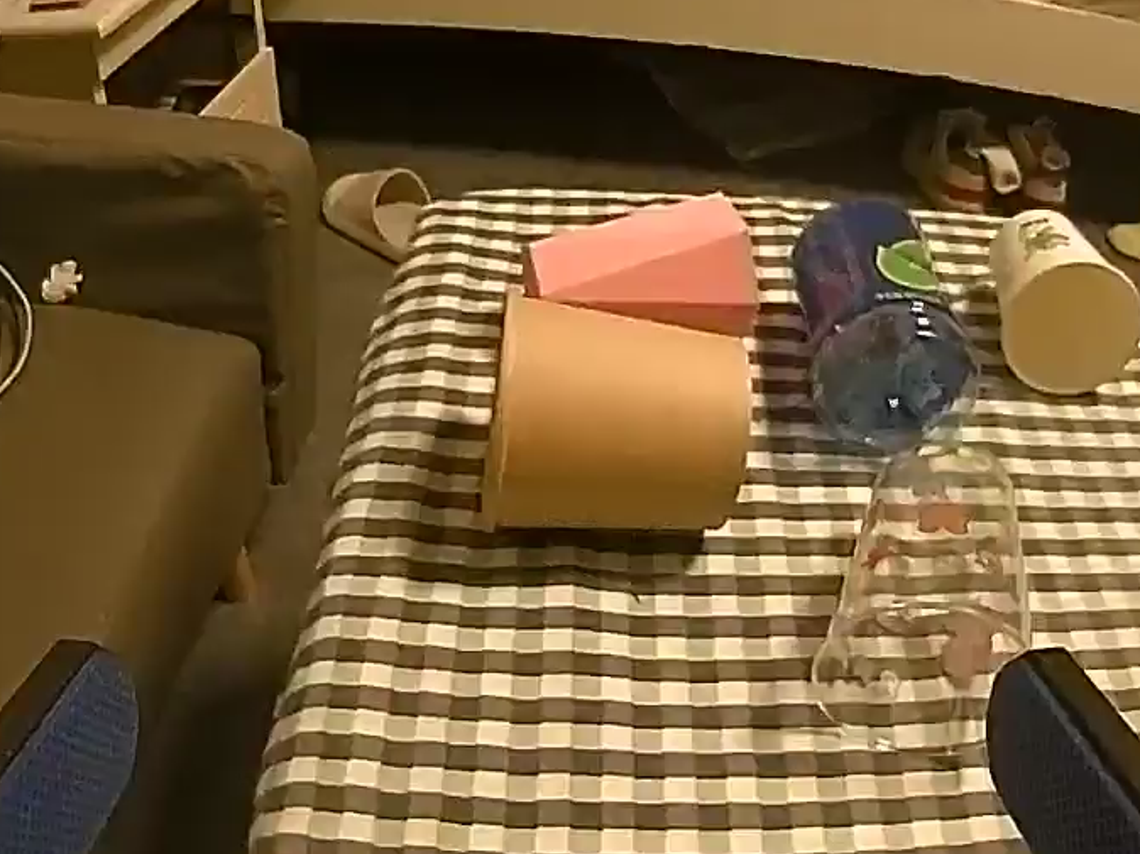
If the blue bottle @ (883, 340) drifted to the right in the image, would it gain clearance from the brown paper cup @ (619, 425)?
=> Yes.
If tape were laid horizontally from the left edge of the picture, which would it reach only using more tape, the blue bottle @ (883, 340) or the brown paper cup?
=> The blue bottle.
